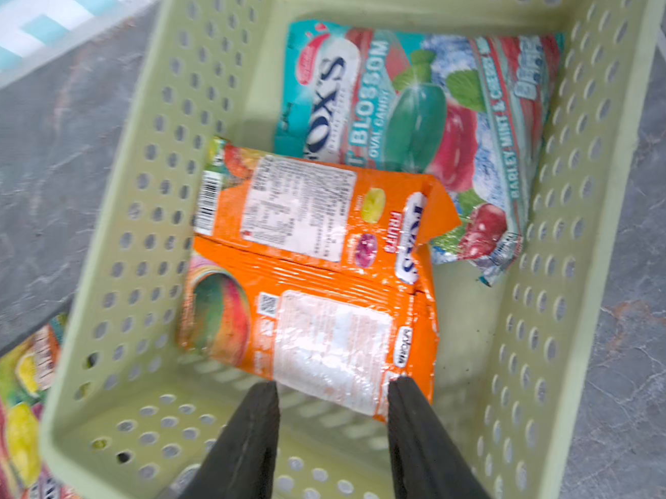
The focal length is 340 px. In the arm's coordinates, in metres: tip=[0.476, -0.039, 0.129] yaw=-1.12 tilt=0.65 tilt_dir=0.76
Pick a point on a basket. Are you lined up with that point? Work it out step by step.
Basket: at (104, 235)
Spot straight below the gripper: (371, 343)
Error right in the picture ~ -0.126 m
Error up in the picture ~ 0.051 m
Picture right, in the arm's axes = (cos(yaw), sin(yaw)) = (cos(-1.12), sin(-1.12)) = (0.436, -0.900)
Picture up, in the arm's axes = (-sin(yaw), cos(yaw)) = (0.900, 0.436)
Move = error right * picture right + error up * picture up = -0.126 * (0.436, -0.900) + 0.051 * (0.900, 0.436) = (-0.009, 0.136) m
New position = tip + move = (0.476, -0.039) + (-0.009, 0.136) = (0.467, 0.097) m
Distance to move = sqrt((-0.009)**2 + 0.136**2) = 0.136 m
Lined up (within 0.02 m)? 0.136 >= 0.02, so no
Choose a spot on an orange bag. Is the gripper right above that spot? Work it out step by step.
Orange bag: at (310, 313)
Spot straight below the gripper: (371, 343)
Error right in the picture ~ -0.035 m
Error up in the picture ~ 0.013 m
Picture right, in the arm's axes = (cos(yaw), sin(yaw)) = (cos(-1.12), sin(-1.12)) = (0.436, -0.900)
Picture up, in the arm's axes = (-sin(yaw), cos(yaw)) = (0.900, 0.436)
Move = error right * picture right + error up * picture up = -0.035 * (0.436, -0.900) + 0.013 * (0.900, 0.436) = (-0.004, 0.037) m
New position = tip + move = (0.476, -0.039) + (-0.004, 0.037) = (0.472, -0.002) m
Distance to move = sqrt((-0.004)**2 + 0.037**2) = 0.037 m
Lined up (within 0.02 m)? 0.037 >= 0.02, so no
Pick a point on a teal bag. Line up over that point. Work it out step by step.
Teal bag: at (422, 97)
Spot straight below the gripper: (371, 343)
Error right in the picture ~ 0.029 m
Error up in the picture ~ 0.126 m
Picture right, in the arm's axes = (cos(yaw), sin(yaw)) = (cos(-1.12), sin(-1.12)) = (0.436, -0.900)
Picture up, in the arm's axes = (-sin(yaw), cos(yaw)) = (0.900, 0.436)
Move = error right * picture right + error up * picture up = 0.029 * (0.436, -0.900) + 0.126 * (0.900, 0.436) = (0.126, 0.029) m
New position = tip + move = (0.476, -0.039) + (0.126, 0.029) = (0.602, -0.010) m
Distance to move = sqrt(0.126**2 + 0.029**2) = 0.129 m
Lined up already (within 0.02 m)? 0.129 >= 0.02, so no
